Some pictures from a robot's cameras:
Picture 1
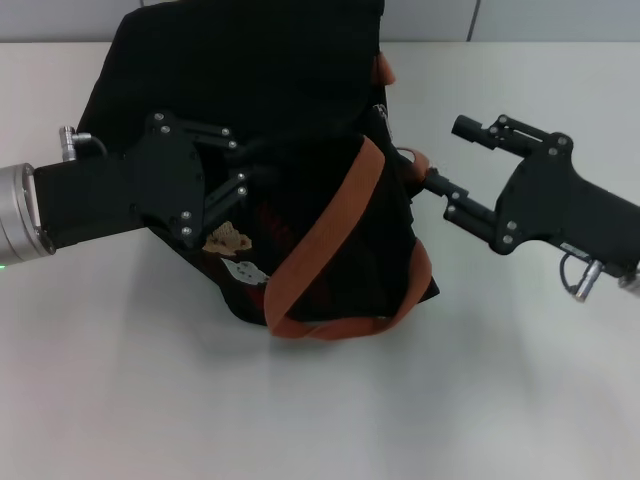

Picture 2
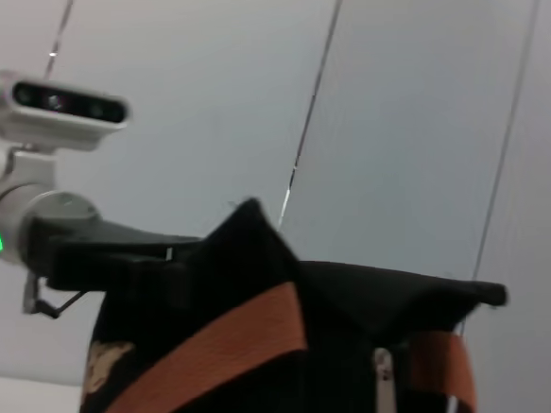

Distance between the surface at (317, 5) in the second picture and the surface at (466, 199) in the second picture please ~42 centimeters
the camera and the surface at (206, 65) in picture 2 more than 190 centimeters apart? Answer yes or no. no
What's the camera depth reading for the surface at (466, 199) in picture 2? ~65 centimeters
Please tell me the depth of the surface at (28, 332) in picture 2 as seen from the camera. ~79 centimeters
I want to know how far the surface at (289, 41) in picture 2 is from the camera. ~90 centimeters
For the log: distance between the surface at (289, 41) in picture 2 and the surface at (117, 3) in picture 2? ~26 centimeters
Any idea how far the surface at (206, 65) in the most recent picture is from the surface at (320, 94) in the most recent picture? ~18 centimeters
